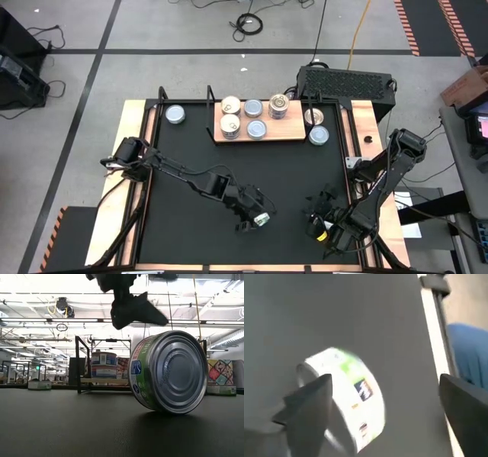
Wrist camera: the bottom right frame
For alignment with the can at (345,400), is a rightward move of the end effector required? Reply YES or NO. NO
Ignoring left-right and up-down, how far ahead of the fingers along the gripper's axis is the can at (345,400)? 14 millimeters
